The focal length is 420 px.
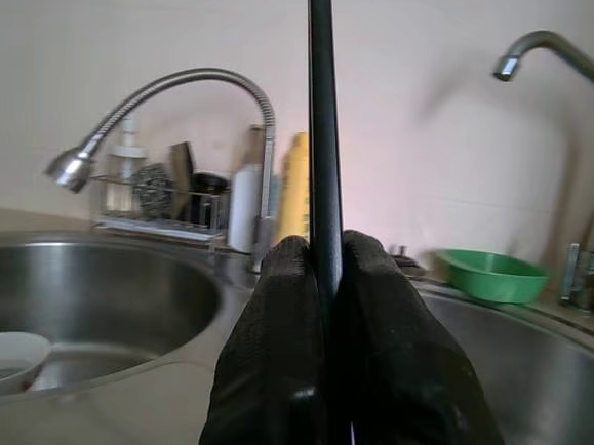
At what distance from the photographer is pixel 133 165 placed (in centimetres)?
61.8

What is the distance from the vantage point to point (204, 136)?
634mm

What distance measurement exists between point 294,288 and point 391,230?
575 mm

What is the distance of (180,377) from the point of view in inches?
11.93

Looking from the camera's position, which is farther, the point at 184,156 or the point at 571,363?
the point at 184,156

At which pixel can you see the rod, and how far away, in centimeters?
(318, 104), 9.8 centimeters

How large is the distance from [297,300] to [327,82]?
56mm

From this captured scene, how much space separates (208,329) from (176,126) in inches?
14.49

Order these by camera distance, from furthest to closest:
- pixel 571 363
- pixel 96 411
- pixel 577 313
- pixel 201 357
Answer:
pixel 577 313, pixel 571 363, pixel 201 357, pixel 96 411

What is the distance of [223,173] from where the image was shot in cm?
64.0

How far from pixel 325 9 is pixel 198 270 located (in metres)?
0.472

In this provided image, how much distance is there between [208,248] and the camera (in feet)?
1.972

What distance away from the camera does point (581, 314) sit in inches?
20.59

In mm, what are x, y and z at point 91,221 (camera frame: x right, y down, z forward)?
(-337, -1, 674)

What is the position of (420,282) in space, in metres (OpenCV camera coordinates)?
(0.168, 0.082, 0.572)

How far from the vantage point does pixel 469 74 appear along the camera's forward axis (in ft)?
1.915

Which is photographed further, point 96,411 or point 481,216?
point 481,216

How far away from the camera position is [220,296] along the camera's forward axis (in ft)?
1.532
